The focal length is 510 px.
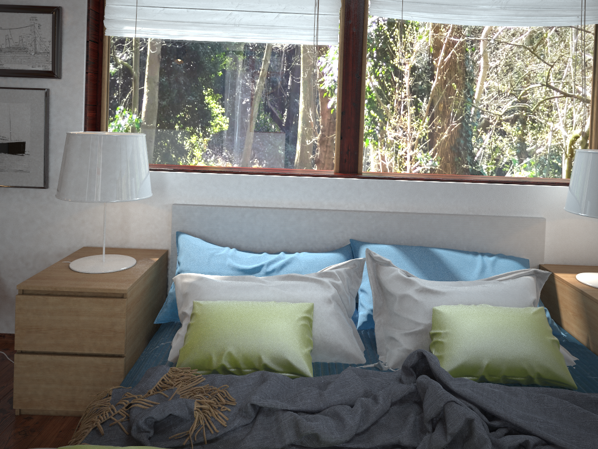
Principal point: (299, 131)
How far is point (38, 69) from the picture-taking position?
255cm

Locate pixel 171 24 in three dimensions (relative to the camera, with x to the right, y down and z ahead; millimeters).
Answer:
(-663, -556, 2649)

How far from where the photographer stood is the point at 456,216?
2.54 meters

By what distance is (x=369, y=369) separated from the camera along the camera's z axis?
72.4 inches

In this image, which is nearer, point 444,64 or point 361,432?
point 361,432

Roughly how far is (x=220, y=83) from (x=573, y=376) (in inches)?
79.3

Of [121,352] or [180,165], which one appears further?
[180,165]

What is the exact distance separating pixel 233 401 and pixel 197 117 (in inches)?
61.8

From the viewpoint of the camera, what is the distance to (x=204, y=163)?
2726mm

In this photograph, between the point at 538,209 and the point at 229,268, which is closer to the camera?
the point at 229,268

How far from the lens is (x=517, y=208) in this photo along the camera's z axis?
2580mm

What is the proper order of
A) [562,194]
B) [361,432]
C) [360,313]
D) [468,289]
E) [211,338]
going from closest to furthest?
[361,432] → [211,338] → [468,289] → [360,313] → [562,194]

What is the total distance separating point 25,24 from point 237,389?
2.04 meters

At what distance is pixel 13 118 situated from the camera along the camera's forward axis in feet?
8.36

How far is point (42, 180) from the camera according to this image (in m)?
2.56

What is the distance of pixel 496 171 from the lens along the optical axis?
272 cm

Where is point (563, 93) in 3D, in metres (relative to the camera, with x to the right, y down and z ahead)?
(1.41, -0.20, 2.71)

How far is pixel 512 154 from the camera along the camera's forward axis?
2714mm

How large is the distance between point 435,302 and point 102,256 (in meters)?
1.49

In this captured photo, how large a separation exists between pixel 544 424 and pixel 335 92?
1763mm

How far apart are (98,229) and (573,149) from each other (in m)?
2.52

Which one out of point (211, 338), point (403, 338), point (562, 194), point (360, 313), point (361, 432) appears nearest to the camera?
point (361, 432)

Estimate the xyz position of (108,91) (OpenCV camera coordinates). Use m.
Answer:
(-1.02, -0.22, 2.72)
